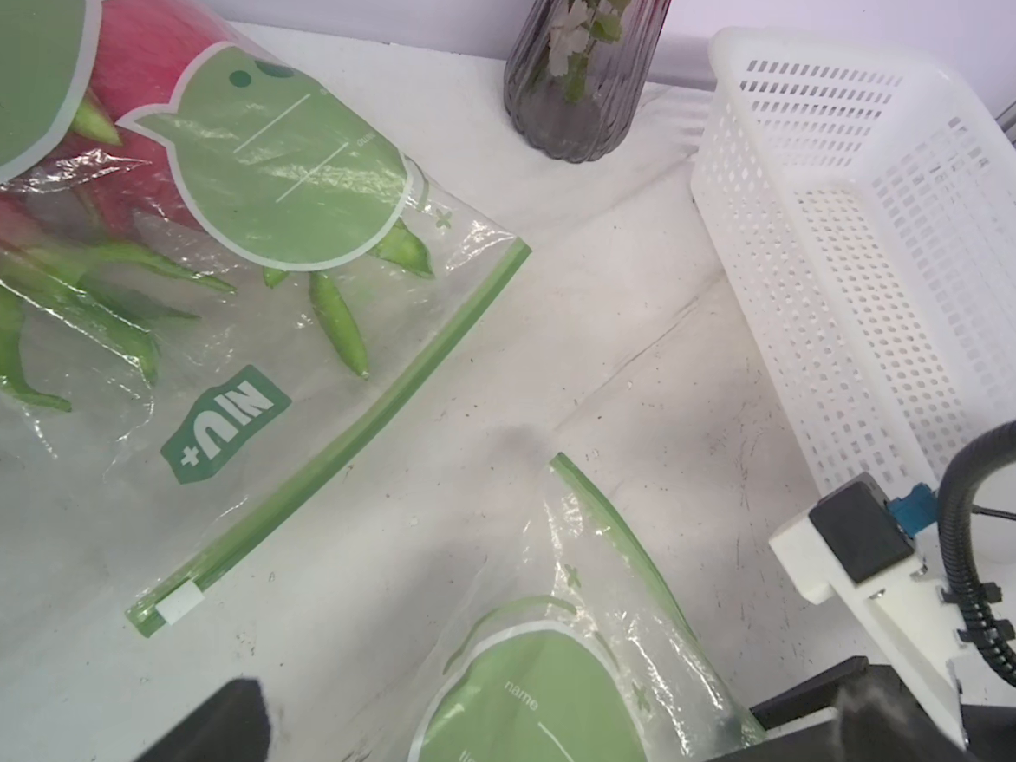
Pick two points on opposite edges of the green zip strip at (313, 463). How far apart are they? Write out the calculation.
True size: about 23.9 cm
Endpoints: (138, 630), (514, 273)
Size in the image = sqrt((514 - 138)^2 + (630 - 273)^2) = 518 px
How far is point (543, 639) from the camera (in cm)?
23.9
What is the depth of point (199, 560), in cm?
23.0
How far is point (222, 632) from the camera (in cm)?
26.0
